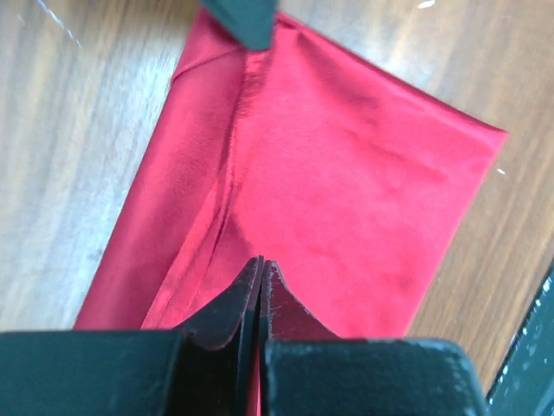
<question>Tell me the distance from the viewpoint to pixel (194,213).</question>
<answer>17.5 cm from the camera.</answer>
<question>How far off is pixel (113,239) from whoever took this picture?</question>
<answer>That's 17.6 cm.</answer>
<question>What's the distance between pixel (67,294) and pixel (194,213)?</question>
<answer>Roughly 8.1 cm.</answer>
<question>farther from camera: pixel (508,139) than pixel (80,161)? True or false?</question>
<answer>true</answer>
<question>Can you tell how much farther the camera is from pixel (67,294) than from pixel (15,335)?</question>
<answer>Something like 14.5 cm.</answer>
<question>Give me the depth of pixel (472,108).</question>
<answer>20.4 cm from the camera.</answer>
